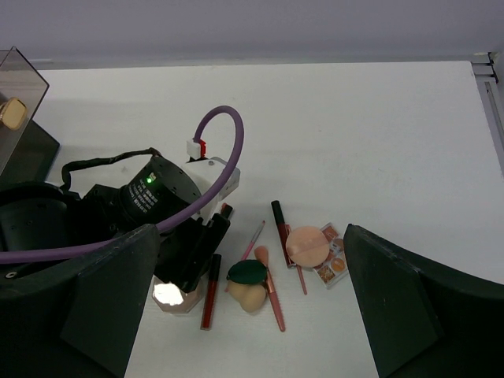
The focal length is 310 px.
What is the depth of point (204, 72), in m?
0.642
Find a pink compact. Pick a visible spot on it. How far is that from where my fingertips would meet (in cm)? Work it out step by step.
Where the fingertips would meet: at (249, 231), depth ~ 14.9 cm
Pink compact: at (307, 244), depth ~ 42.9 cm
Forward = object depth - fingertip depth = 42.9 - 14.9 = 28.0 cm
Right of the fingertips ~ 8.0 cm
Down from the fingertips ~ 5.7 cm
Distance = sqrt(forward**2 + right**2 + down**2) = sqrt(28.0**2 + 8.0**2 + 5.7**2) = 29.7 cm
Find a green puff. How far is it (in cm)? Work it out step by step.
Position in the image: (247, 272)
Edges: (228, 272), (266, 272)
Span in pixels = 266 - 228 = 38 px
True span ~ 5.1 cm
Depth = focal length * true span / span in pixels = 310 * 5.1 / 38 = 41.6 cm
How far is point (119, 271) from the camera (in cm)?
10.7
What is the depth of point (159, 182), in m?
0.241
